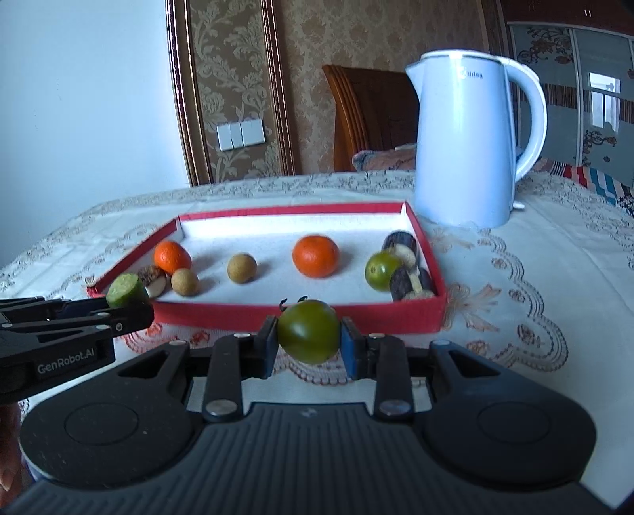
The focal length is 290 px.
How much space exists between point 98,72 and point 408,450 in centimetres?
119.2

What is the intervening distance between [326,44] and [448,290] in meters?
1.282

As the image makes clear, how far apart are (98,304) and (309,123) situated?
1.173m

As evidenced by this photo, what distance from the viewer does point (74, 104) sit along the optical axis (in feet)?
2.329

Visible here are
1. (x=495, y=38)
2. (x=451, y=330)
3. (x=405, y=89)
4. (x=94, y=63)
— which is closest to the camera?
(x=451, y=330)

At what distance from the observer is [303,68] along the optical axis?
1075mm

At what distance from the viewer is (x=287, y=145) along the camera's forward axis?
1.107 meters

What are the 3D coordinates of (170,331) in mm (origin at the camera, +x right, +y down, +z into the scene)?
(-119, 70, 230)

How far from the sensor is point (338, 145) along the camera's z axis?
1226mm

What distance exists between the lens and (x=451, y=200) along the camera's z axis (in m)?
0.345

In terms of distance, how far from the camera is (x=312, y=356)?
12.7cm

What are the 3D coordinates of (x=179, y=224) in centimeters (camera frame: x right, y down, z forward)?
(-18.3, -3.7, 39.4)

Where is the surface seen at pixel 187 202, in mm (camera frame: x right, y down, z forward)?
(-256, -103, 589)

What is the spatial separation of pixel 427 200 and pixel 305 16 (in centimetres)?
114.0

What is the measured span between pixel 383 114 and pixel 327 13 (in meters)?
0.562

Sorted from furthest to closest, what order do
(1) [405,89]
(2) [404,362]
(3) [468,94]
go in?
(1) [405,89] → (3) [468,94] → (2) [404,362]

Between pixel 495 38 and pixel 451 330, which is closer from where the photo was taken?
pixel 451 330

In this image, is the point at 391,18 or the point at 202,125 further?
the point at 391,18

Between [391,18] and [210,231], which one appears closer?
[210,231]

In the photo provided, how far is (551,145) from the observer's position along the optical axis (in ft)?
7.610

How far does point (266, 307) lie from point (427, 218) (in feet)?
0.895

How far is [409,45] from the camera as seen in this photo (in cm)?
133.9

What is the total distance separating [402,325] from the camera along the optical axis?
196 millimetres
